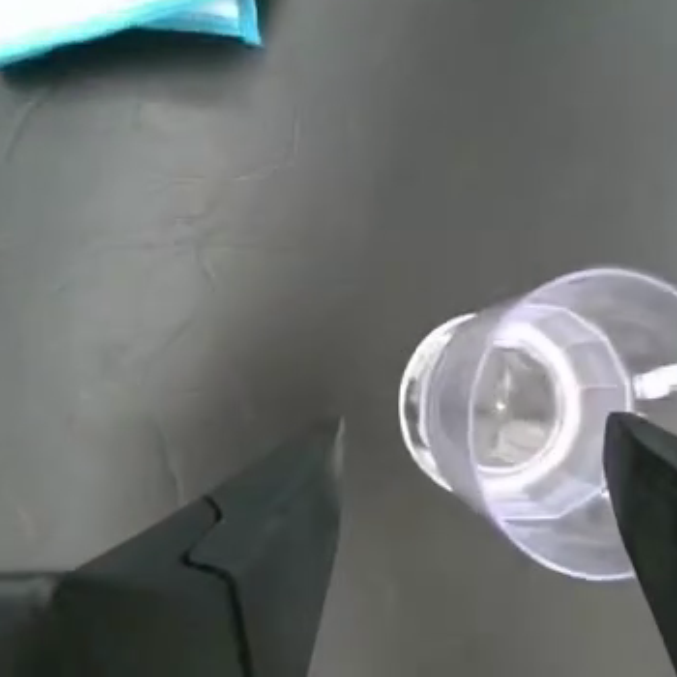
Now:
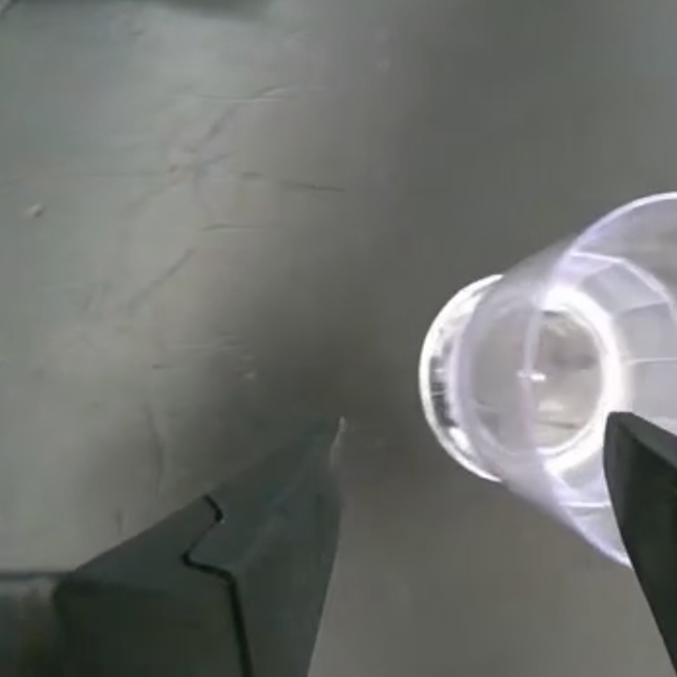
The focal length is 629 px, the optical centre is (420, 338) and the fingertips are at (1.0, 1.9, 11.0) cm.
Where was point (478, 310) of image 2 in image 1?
[446, 349]
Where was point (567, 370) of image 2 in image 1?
[524, 397]
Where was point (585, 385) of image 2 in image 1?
[540, 409]
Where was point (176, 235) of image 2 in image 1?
[180, 297]
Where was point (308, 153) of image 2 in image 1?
[292, 221]
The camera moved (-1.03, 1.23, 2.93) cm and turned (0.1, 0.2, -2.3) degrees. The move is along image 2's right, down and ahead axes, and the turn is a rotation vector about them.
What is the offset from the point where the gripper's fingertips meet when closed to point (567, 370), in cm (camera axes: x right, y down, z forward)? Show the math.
In image 1: (524, 397)
Lens distortion: small
With the camera's turn undone = (524, 397) rotated by (-0.1, -0.2, 2.3) degrees = (519, 402)
Disparity in x = 519 − 567 = -48 px
Pixels from centre = 519 − 420 = 99 px
Depth = (focal length × move right − pixels from centre × move ahead) / disparity = (629 × (-1.03) − 99 × 2.93) / (-48) = (-647.87 − 290.07) / (-48) = -937.94 / (-48) = 19.5 cm
Right of the camera = (x − centre x) × depth / focal length = (567 − 420) × 19.5 / 629 = 4.6 cm
Down from the camera = (y − centre y) × depth / focal length = (370 − 338) × 19.5 / 629 = 1.0 cm
From the fingertips = (right, down, depth) − fingertips = (4.6, 1.0, 19.5) − (1.0, 1.9, 11.0) = (3.6, -0.9, 8.5) cm
Would the fingertips close on that exact spot? no
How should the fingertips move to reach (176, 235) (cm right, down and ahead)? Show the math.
In image 1: (180, 297)
Lens distortion: small
With the camera's turn undone = (180, 297) rotated by (-0.1, -0.2, 2.3) degrees = (179, 288)
Disparity in y = 288 − 235 = 53 px
Pixels from centre = 288 − 338 = -50 px
Depth = (focal length × move down − pixels from centre × move ahead) / disparity = (629 × 1.23 − (-50) × 2.93) / 53 = (773.67 − (-146.5)) / 53 = 920.17 / 53 = 17.4 cm
Right of the camera = (x − centre x) × depth / focal length = (176 − 420) × 17.4 / 629 = -6.7 cm
Down from the camera = (y − centre y) × depth / focal length = (235 − 338) × 17.4 / 629 = -2.8 cm
From the fingertips = (right, down, depth) − fingertips = (-6.7, -2.8, 17.4) − (1.0, 1.9, 11.0) = (-7.7, -4.7, 6.4) cm
Would the fingertips close on that exact spot? no
